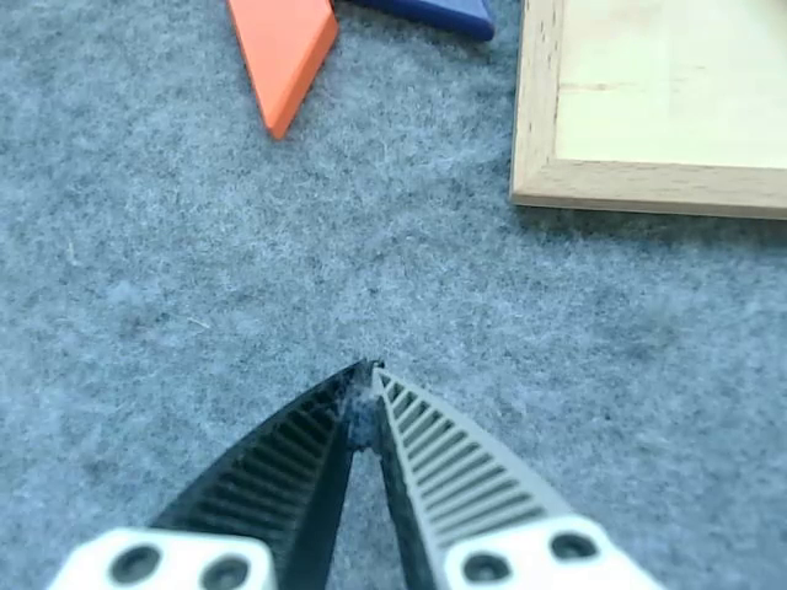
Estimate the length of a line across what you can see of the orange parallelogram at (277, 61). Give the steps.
Actual span: about 2.2 cm
Endpoints: (249, 71), (331, 45)
Apparent span = sqrt((331 - 249)^2 + (71 - 45)^2) = 86 px
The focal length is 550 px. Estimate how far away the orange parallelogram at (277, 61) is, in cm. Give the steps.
Distance = focal length * actual span / apparent span = 550 * 2.2 / 86 = 14.1 cm
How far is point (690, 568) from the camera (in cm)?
12.4
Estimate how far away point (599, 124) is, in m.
0.134
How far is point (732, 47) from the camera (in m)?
0.134
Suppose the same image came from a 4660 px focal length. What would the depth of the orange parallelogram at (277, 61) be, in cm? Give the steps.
Distance = focal length * actual span / apparent span = 4660 * 2.2 / 86 = 119.2 cm
